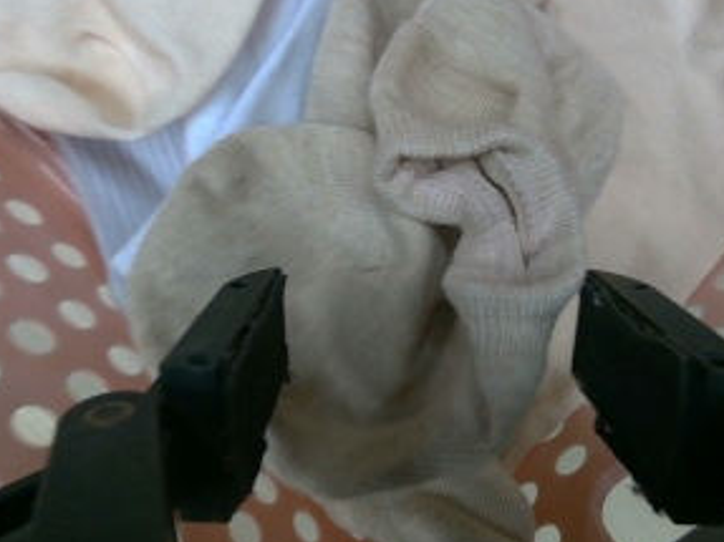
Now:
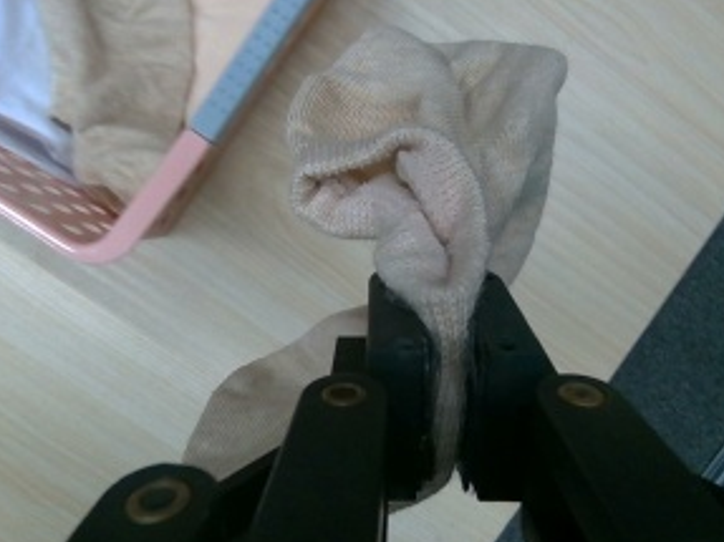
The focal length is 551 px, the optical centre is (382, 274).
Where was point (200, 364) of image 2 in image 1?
out of view
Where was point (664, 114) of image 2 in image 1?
out of view
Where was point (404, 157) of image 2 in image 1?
moved
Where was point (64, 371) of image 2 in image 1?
out of view
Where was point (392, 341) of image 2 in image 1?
on the gripper
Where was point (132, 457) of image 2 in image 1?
out of view
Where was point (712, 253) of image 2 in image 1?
out of view
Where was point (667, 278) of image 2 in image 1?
out of view
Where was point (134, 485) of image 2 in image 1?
on the gripper
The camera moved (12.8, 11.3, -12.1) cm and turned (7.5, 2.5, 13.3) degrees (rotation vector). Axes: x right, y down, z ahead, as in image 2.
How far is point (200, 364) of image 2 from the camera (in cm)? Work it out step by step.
Match in image 1: out of view, so can't triangulate
Depth by eye: about 29.5 cm
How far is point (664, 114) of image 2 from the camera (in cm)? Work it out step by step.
Match in image 1: out of view, so can't triangulate
Depth by eye: about 29.9 cm
